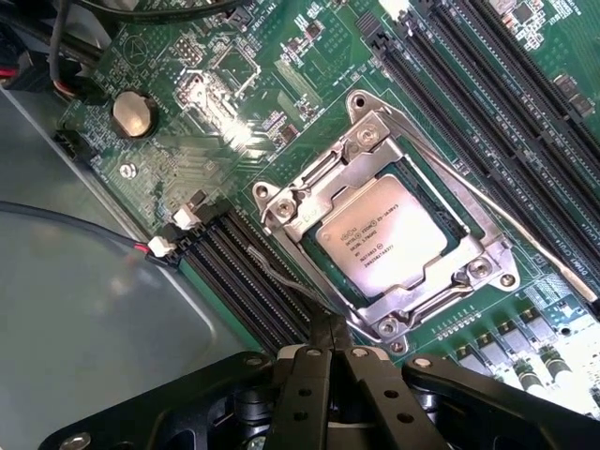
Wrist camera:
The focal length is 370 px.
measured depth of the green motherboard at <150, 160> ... 17.8cm.
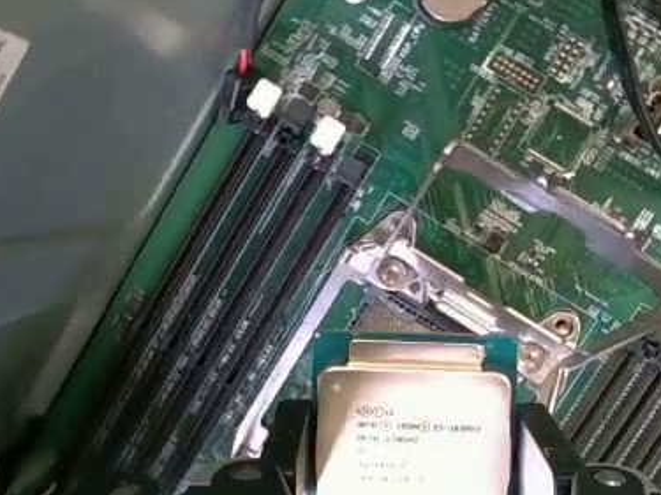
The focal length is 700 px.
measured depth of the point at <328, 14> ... 20.2cm.
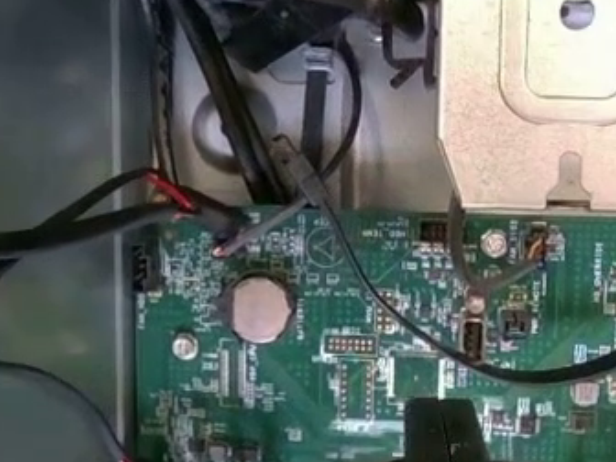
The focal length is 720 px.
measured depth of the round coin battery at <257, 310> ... 22.3cm.
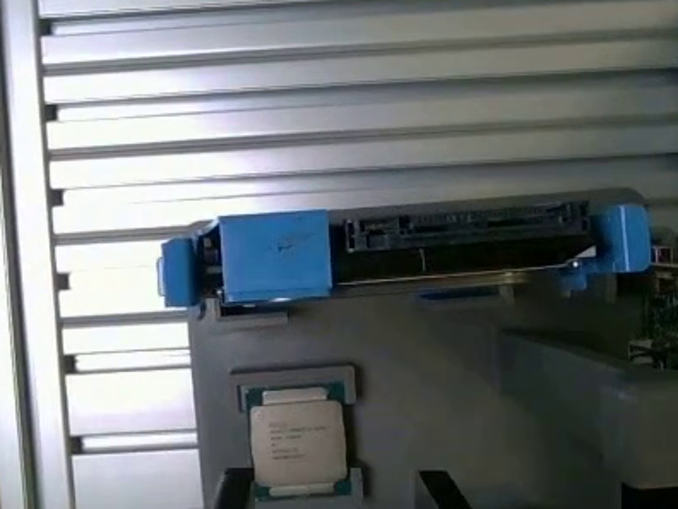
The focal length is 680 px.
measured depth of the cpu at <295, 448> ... 29.3cm.
